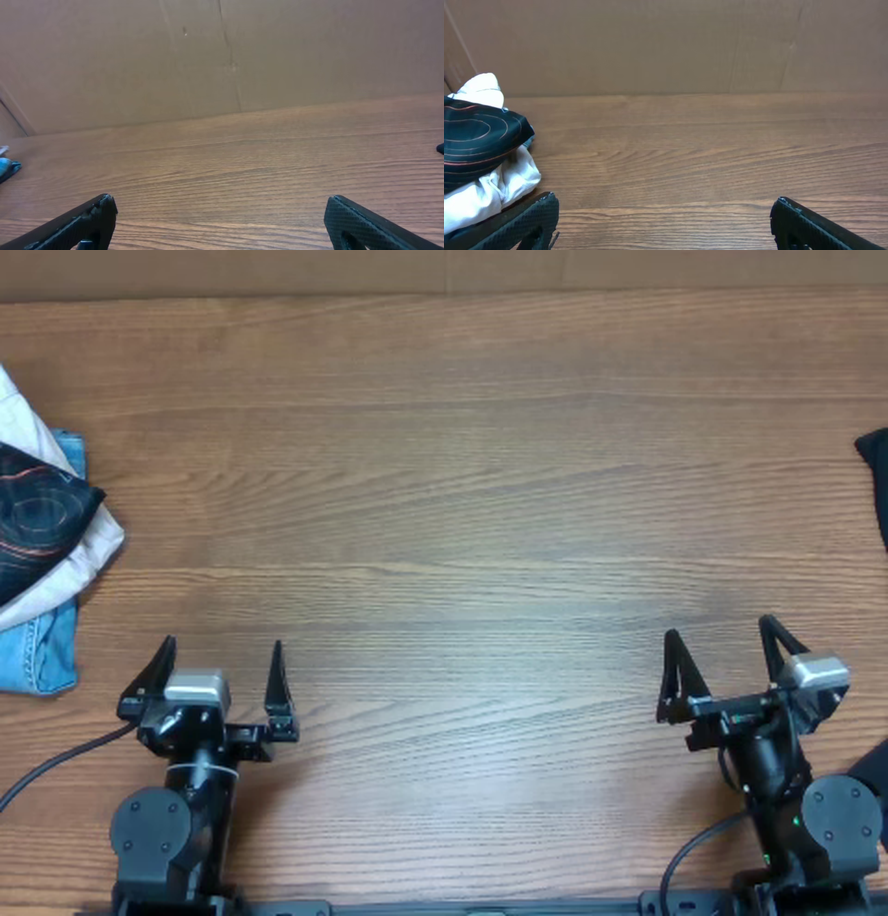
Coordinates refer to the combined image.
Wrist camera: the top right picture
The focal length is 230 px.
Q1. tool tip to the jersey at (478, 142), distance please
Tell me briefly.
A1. About 9.6 inches.

